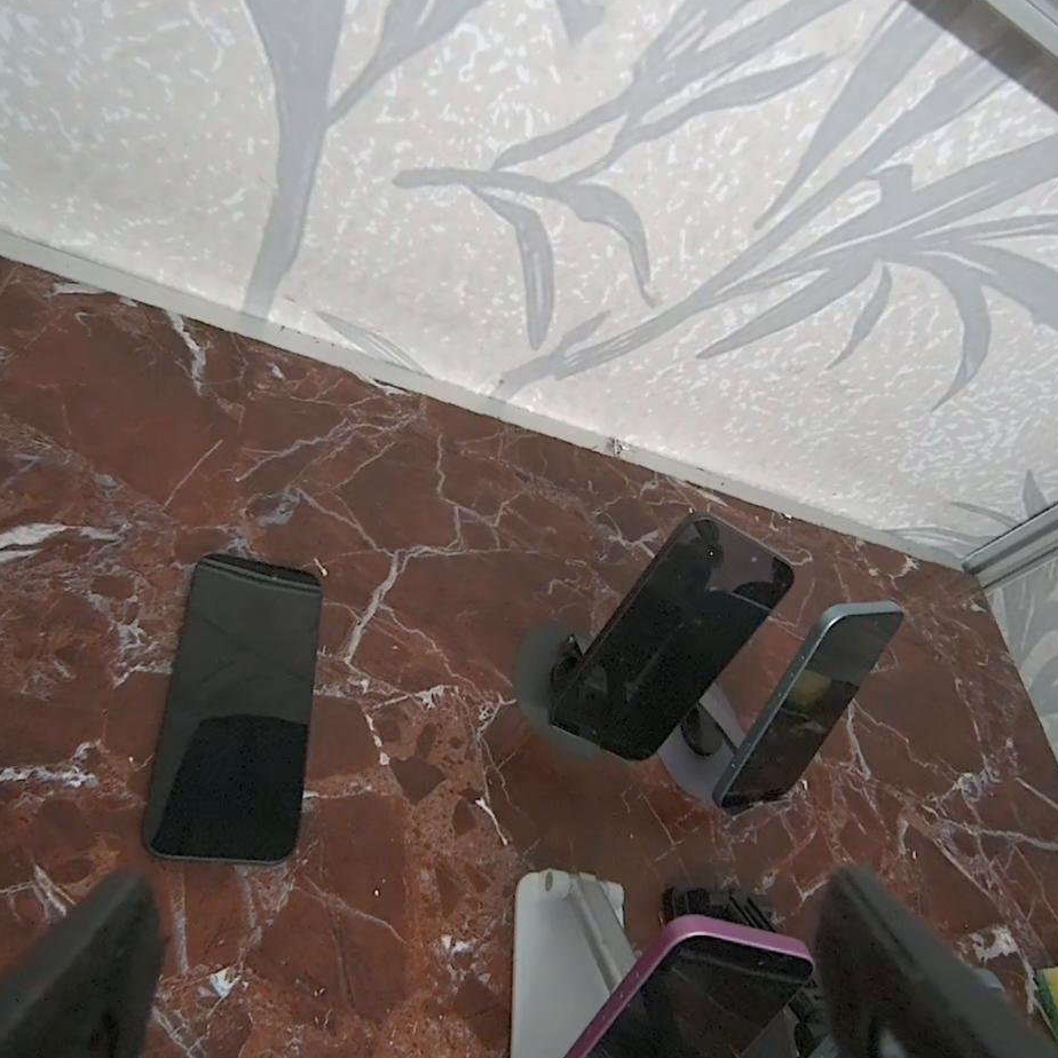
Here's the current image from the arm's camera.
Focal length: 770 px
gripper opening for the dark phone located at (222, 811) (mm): 70
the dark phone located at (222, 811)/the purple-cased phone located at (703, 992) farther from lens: dark phone
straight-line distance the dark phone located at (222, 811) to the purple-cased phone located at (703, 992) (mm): 224
